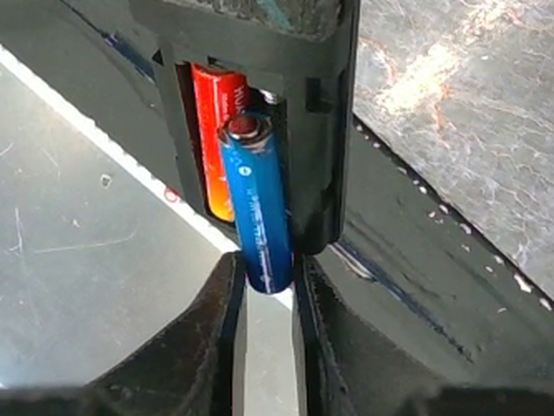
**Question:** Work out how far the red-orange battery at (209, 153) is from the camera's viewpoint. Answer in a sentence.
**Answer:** Relative to the camera, the red-orange battery at (209, 153) sits at a depth of 127 mm.

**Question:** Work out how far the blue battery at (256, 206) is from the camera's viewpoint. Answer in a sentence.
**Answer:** Relative to the camera, the blue battery at (256, 206) sits at a depth of 122 mm.

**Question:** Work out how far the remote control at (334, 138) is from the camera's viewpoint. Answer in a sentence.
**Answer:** Relative to the camera, the remote control at (334, 138) sits at a depth of 113 mm.

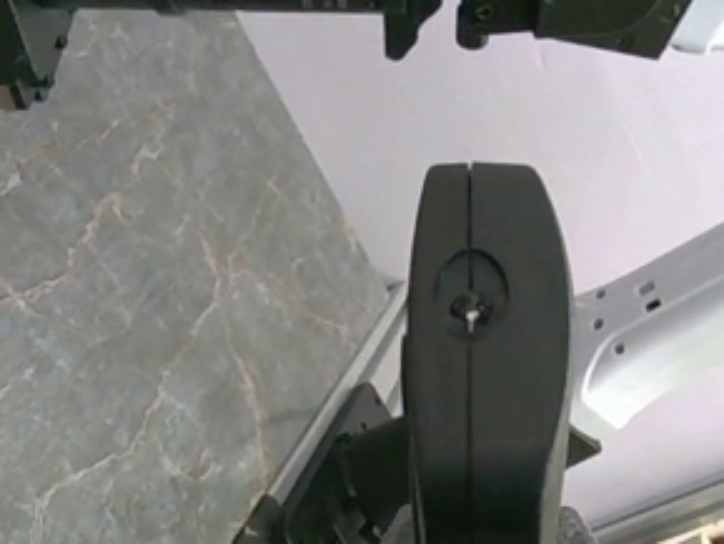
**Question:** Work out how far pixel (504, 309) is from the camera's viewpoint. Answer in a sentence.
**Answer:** Relative to the camera, pixel (504, 309) sits at a depth of 80 mm.

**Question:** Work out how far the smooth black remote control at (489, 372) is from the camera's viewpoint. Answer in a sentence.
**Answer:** Relative to the camera, the smooth black remote control at (489, 372) sits at a depth of 78 mm.

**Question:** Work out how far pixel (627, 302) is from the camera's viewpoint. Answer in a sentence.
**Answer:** Relative to the camera, pixel (627, 302) sits at a depth of 473 mm.

